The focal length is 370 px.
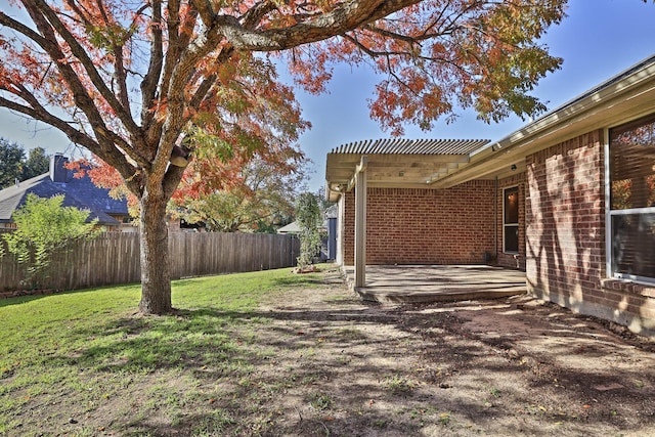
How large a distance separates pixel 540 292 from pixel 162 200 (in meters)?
6.31

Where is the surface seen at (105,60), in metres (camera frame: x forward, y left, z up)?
(6.95, 4.13, 2.94)

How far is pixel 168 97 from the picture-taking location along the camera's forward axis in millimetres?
4867

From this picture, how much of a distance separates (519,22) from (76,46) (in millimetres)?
6533

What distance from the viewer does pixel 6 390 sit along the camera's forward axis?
10.9ft

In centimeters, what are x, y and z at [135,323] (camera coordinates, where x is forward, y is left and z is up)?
(546, 282, -155)

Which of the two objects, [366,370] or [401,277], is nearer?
[366,370]

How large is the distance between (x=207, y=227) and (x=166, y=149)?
17.2 metres

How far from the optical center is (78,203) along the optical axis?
18.4m

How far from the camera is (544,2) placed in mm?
5578

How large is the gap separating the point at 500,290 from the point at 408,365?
12.2ft

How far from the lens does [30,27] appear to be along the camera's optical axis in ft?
19.7

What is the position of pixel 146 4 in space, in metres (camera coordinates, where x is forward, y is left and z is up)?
(6.75, 3.28, 3.88)

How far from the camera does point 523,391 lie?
2.95 metres

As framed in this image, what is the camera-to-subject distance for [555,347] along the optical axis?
3869 mm

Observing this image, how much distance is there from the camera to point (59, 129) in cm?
562

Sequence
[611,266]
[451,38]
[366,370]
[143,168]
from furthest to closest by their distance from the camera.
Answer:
[451,38], [143,168], [611,266], [366,370]

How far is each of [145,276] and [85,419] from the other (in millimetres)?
3410

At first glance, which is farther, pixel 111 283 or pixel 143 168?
pixel 111 283

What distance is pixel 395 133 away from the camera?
934 centimetres

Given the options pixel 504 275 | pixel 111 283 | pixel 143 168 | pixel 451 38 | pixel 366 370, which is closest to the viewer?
pixel 366 370

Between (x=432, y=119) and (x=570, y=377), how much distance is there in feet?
20.4

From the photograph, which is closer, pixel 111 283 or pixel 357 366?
pixel 357 366
